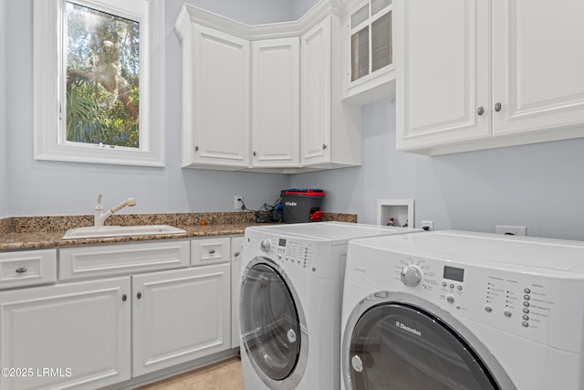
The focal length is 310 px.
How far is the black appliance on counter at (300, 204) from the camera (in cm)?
256.1
